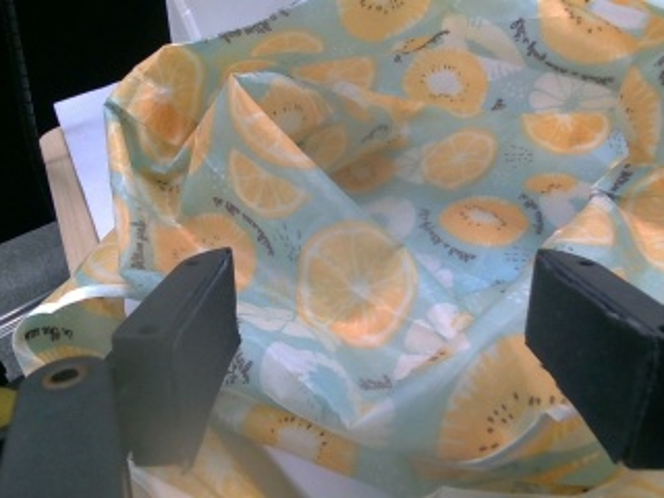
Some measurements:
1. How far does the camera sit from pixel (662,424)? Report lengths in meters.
The camera is 0.068 m from pixel (662,424).
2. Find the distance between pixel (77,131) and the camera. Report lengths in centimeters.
Around 47.0 cm.
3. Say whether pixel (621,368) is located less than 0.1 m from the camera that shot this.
Yes.
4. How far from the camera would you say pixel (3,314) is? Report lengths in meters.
Its depth is about 1.265 m.
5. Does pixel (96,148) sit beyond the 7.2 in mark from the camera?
Yes.
